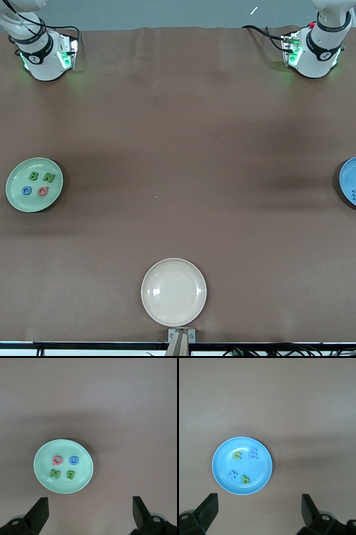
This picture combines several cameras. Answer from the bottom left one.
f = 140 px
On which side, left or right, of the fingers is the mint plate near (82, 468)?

Left.

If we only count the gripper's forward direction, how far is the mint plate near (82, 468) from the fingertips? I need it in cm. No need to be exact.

Approximately 34 centimetres.

